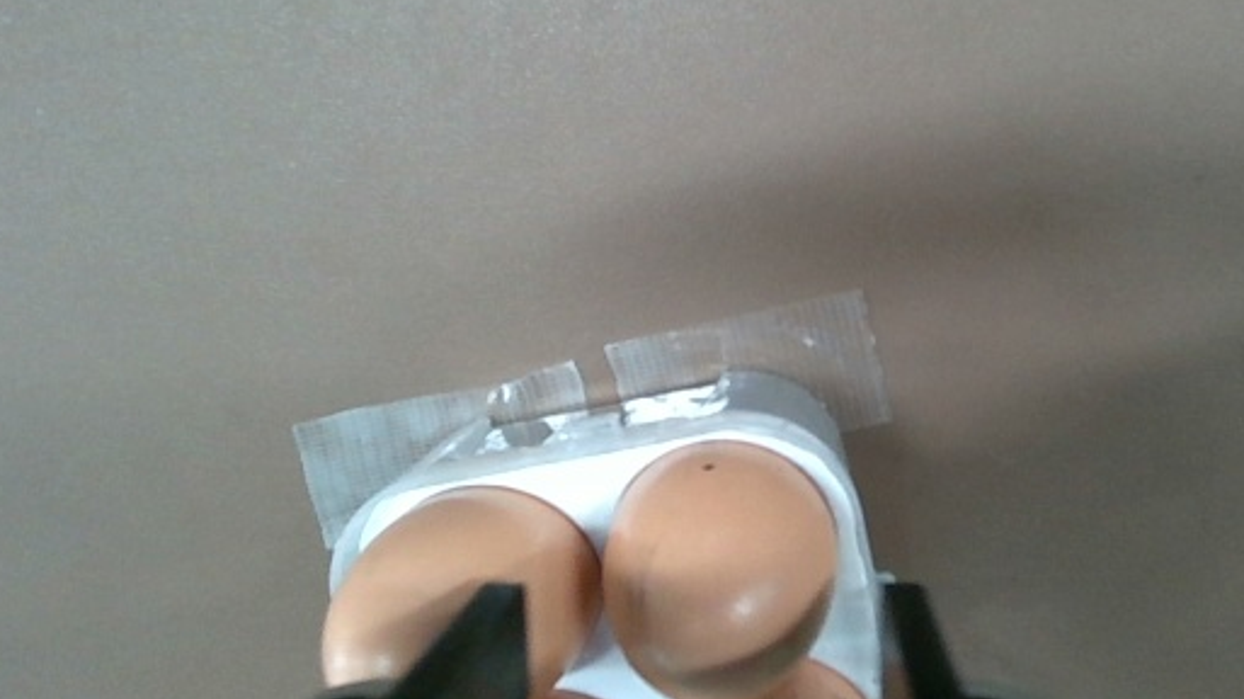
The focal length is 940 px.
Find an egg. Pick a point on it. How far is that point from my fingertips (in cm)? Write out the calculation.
Where the fingertips would meet: at (703, 627), depth ~ 16.4 cm
Egg: at (718, 559), depth ~ 15.6 cm
Ahead = object depth - fingertip depth = 15.6 - 16.4 = -0.8 cm
Right of the fingertips ~ 0.3 cm
Down from the fingertips ~ -1.4 cm
Total distance = sqrt(ahead**2 + right**2 + down**2) = sqrt((-0.8)**2 + 0.3**2 + (-1.4)**2) = 1.6 cm
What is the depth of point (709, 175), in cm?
19.5
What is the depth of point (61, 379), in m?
0.208
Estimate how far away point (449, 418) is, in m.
0.207
